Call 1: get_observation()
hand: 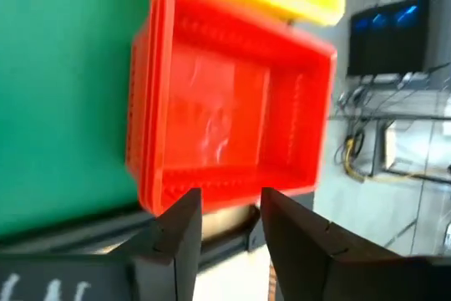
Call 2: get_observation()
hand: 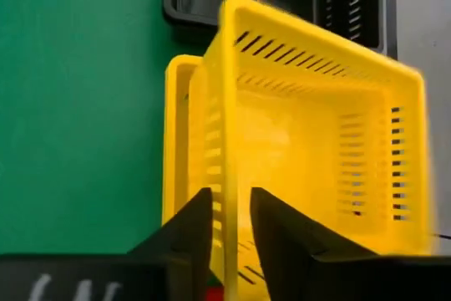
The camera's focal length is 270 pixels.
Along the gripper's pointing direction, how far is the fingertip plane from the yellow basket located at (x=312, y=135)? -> 9.3 cm
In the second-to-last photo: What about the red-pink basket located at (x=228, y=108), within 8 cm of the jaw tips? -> nope
